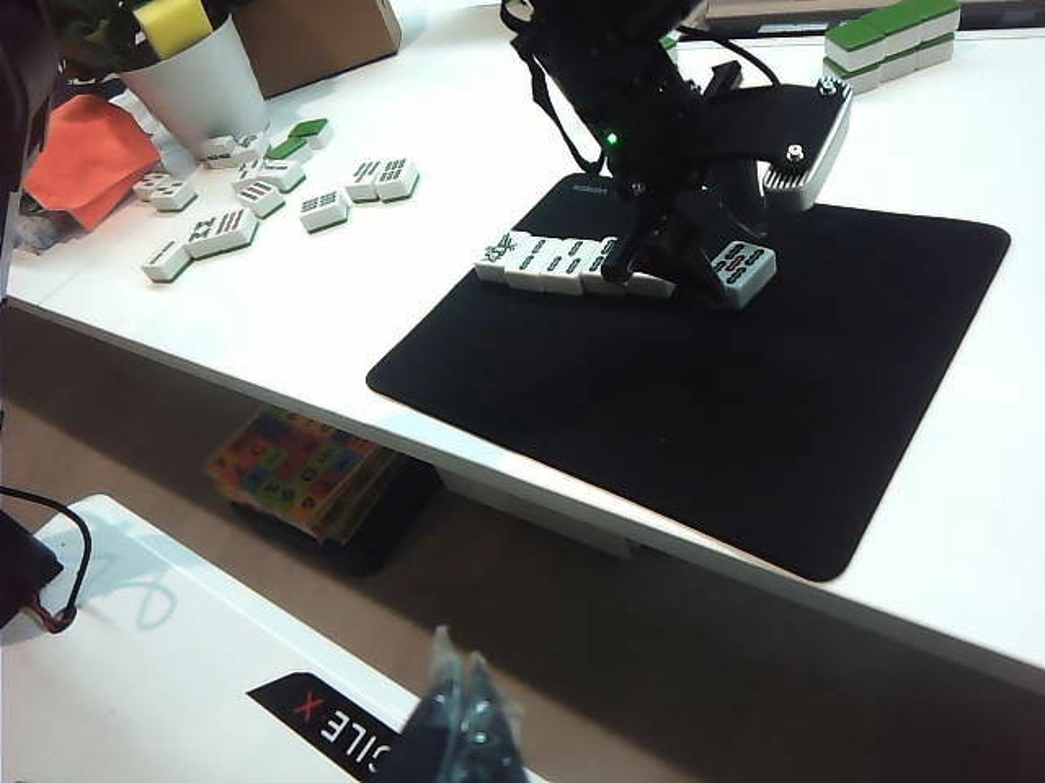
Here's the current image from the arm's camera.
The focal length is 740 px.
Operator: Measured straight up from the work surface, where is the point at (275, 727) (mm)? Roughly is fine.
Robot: 22
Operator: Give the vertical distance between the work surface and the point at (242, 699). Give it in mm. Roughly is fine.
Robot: 21
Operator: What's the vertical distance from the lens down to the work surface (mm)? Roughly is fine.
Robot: 351
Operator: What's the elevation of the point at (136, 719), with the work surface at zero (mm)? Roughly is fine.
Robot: 18
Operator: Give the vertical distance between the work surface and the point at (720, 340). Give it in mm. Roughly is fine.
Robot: 0
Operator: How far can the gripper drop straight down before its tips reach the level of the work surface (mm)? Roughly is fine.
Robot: 263
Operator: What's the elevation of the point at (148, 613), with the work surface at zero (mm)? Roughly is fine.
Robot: 17
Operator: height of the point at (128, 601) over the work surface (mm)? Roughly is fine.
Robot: 15
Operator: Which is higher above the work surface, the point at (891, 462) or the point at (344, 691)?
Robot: point at (344, 691)
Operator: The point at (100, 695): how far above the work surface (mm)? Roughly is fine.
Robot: 17
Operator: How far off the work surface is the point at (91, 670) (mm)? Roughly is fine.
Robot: 16
